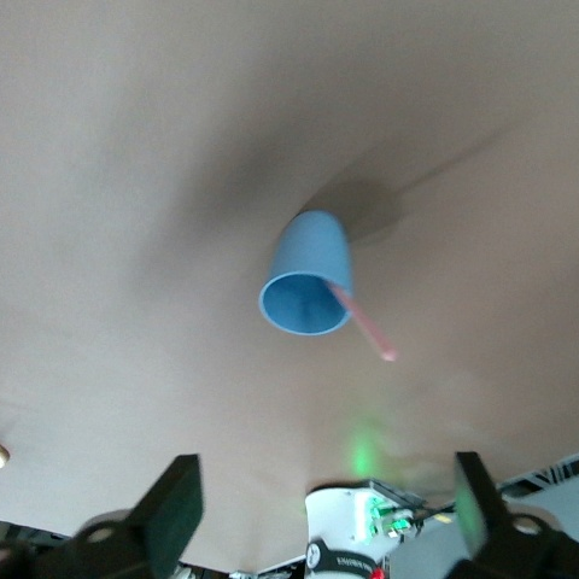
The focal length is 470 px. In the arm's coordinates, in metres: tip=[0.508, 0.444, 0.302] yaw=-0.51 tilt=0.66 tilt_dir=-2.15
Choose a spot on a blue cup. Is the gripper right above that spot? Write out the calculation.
Blue cup: pixel (297, 300)
Where the gripper would land: (363, 106)
Offset right in the image ≈ -0.059 m
Offset up in the image ≈ -0.155 m
Image right, in the arm's axes = (cos(yaw), sin(yaw)) = (cos(-0.51), sin(-0.51)) = (0.873, -0.488)
Image up, in the arm's axes = (-sin(yaw), cos(yaw)) = (0.488, 0.873)
Move = offset right × image right + offset up × image up = -0.059 × (0.873, -0.488) + (-0.155) × (0.488, 0.873) = (-0.127, -0.107) m
New position = tip + move = (0.508, 0.444) + (-0.127, -0.107) = (0.381, 0.337) m
Length of the move = √((-0.127)² + (-0.107)²) = 0.166 m
Lined up (within 0.02 m)? 0.166 ≥ 0.02, so no
